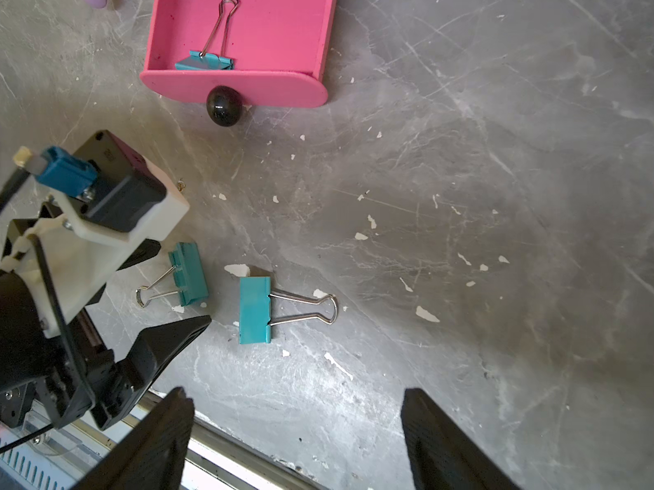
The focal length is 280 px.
Rotate this image 180 degrees: would the teal clip located at x=186, y=259 then appear higher than the round knob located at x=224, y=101?
Yes.
Is it true that the round knob is anywhere but the left half of the image?
No.
Would it be wrong to say the round knob is in the left half of the picture?
No.
Which side edge of the image, right or left, would the teal clip located at x=186, y=259 reach if pushed sideways along the longest route out?
Right.
